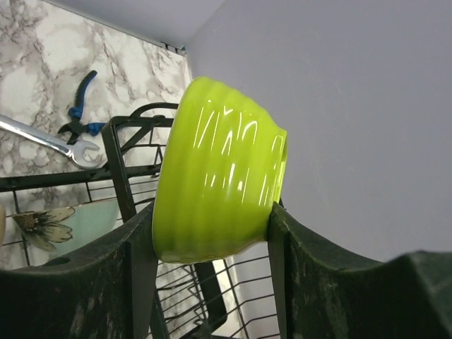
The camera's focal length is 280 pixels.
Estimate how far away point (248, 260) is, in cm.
58.5
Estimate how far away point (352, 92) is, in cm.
44.9
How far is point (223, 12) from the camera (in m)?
0.65
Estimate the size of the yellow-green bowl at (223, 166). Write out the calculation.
Real span ~ 8.2 cm
Opposite edges: (205, 260), (238, 91)
Apparent span = sqrt((238 - 205)**2 + (260 - 91)**2) = 172 px
